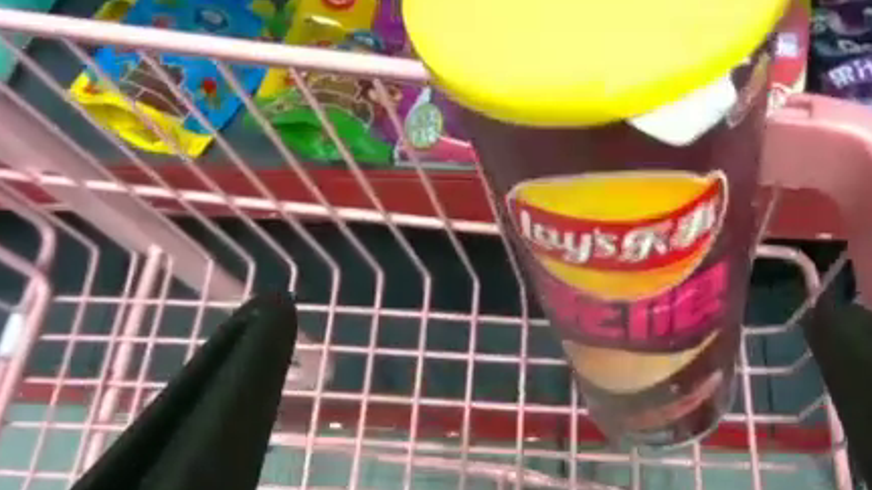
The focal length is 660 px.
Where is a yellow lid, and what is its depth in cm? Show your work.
Location: (599, 41)
Edge pixels: (415, 47), (757, 47)
Apparent size = 757 - 415 = 342 px
Physical size ≈ 5.4 cm
Distance = focal length * physical size / apparent size = 660 * 5.4 / 342 = 10.4 cm
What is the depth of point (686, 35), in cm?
9.8
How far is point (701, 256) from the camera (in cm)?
14.2
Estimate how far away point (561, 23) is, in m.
0.103
